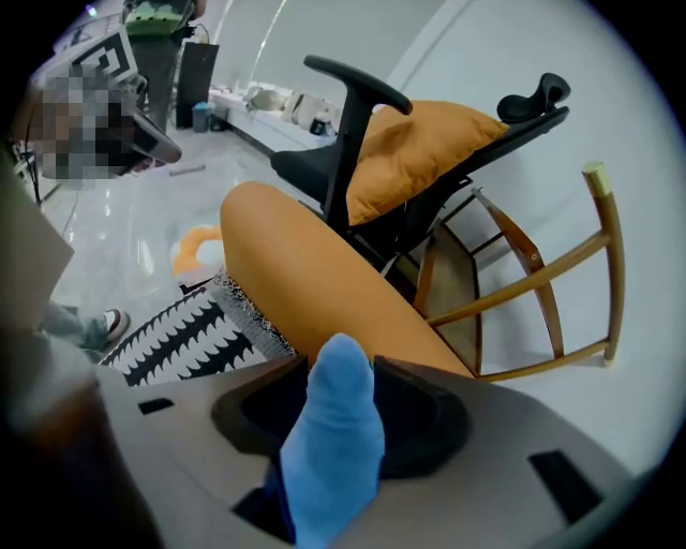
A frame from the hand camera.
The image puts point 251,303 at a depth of 23 cm.
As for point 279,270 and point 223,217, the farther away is point 223,217.
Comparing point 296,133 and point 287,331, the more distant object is point 296,133.
